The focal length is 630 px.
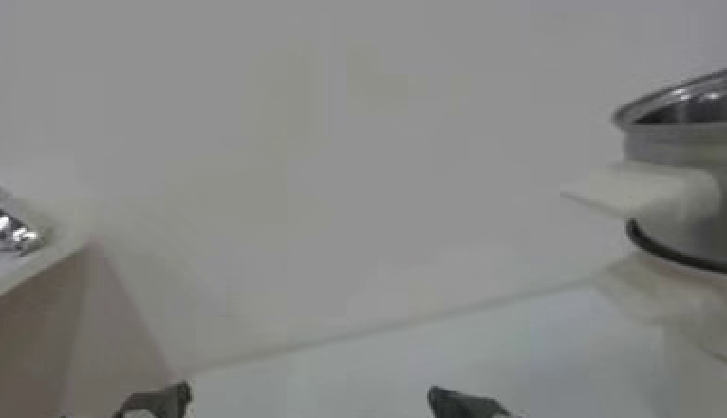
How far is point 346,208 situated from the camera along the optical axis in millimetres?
727

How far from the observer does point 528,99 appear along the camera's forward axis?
2.308 feet

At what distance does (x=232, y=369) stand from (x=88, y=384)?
0.209 m

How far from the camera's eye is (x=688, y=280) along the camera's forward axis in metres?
0.338

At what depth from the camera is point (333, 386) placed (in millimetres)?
632

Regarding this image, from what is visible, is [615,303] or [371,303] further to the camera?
[371,303]

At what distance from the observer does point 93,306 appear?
2.472 feet

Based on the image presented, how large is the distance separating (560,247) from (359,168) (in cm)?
24.4

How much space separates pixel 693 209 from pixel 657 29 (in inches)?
17.55

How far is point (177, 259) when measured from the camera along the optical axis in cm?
74.1

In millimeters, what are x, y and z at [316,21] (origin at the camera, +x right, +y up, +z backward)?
(-54, 202, -689)

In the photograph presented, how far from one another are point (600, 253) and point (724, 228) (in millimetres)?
432

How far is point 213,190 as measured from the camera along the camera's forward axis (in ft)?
2.377

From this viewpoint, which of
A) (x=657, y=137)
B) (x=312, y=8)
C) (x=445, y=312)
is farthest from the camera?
(x=445, y=312)

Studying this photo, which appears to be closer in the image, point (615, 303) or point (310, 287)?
point (615, 303)

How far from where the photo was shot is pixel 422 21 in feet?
2.260

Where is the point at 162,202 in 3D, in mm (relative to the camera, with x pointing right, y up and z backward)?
(-242, 8, -728)

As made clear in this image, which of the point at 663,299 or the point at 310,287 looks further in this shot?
the point at 310,287

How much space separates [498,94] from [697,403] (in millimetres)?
403

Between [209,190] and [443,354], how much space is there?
0.323 meters

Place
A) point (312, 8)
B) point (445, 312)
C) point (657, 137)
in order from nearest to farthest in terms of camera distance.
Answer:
point (657, 137)
point (312, 8)
point (445, 312)

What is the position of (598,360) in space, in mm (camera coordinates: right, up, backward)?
(204, -133, -568)

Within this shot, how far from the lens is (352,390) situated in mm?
614
